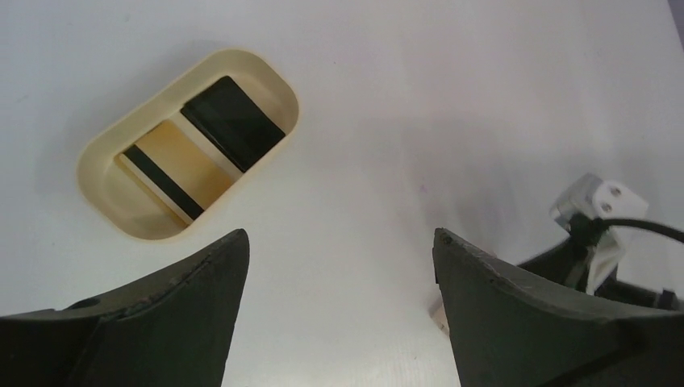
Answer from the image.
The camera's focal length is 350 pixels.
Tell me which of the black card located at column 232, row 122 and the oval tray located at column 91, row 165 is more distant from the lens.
black card
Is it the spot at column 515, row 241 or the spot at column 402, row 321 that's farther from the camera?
spot at column 515, row 241
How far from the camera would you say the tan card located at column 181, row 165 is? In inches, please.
12.6
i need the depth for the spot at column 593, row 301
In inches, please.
2.9
